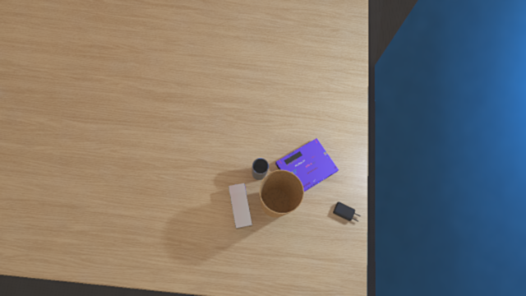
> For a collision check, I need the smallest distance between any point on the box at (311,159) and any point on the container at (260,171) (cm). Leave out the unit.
2.7
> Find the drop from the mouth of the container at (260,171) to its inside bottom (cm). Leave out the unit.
5.6
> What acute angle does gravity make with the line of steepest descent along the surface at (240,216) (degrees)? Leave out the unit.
90
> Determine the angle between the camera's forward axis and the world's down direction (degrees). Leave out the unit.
19
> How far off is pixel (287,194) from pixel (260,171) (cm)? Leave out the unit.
8.0
